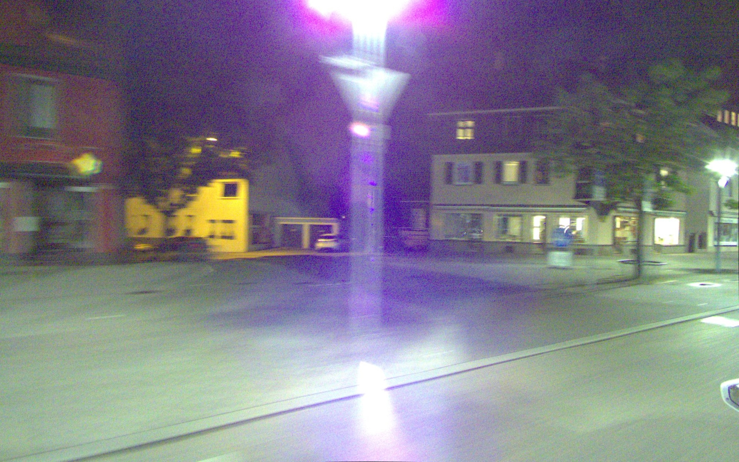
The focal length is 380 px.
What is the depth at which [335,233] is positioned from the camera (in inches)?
1181

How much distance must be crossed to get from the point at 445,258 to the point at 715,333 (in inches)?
532

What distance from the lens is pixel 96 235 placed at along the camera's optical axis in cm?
1298

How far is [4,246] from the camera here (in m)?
12.0

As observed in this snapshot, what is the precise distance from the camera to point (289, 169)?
38524mm

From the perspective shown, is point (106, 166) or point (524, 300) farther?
point (106, 166)

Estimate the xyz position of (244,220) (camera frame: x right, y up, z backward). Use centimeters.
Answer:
(-1043, 104, -3100)

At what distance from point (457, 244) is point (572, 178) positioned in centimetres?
856

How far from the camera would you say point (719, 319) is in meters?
7.15

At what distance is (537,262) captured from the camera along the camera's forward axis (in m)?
17.3

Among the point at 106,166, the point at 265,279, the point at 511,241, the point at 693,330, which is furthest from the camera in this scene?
the point at 511,241

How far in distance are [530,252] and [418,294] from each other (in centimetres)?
1661

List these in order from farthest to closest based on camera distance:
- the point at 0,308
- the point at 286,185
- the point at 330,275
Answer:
the point at 286,185 > the point at 330,275 > the point at 0,308

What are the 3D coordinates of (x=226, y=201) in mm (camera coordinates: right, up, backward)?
(-12071, 2551, -31367)

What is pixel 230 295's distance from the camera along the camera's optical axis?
27.3ft

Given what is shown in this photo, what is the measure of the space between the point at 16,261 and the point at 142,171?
1096 centimetres

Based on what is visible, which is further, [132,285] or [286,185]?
[286,185]

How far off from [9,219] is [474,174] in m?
23.8

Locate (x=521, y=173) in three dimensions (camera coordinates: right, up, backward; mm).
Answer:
(10070, 3946, -25601)

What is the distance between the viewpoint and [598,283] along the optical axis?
10959mm

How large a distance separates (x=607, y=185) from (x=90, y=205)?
19.1 meters

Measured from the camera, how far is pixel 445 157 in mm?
26911

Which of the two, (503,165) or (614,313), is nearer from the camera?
(614,313)
